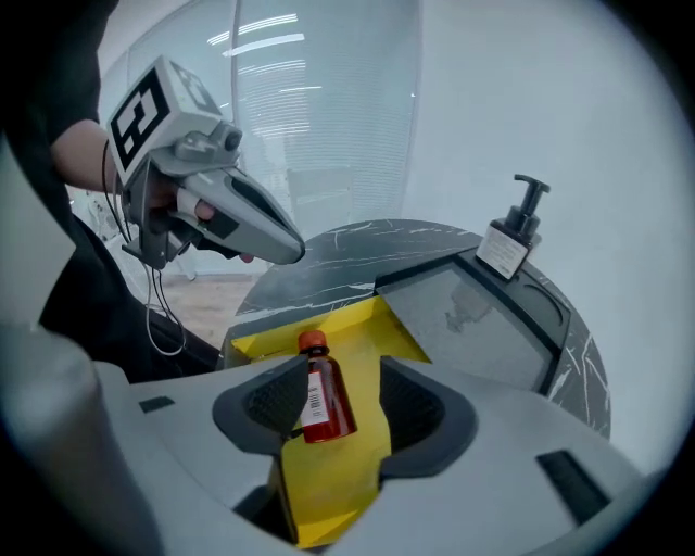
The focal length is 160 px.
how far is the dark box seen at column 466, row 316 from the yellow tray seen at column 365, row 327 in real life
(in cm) 12.2
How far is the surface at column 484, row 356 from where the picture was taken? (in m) 0.122
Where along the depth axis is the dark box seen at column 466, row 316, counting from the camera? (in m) 0.160
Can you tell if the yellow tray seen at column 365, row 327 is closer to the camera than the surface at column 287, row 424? nope
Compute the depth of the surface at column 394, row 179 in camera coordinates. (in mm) 1033
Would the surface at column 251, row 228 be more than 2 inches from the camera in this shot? yep
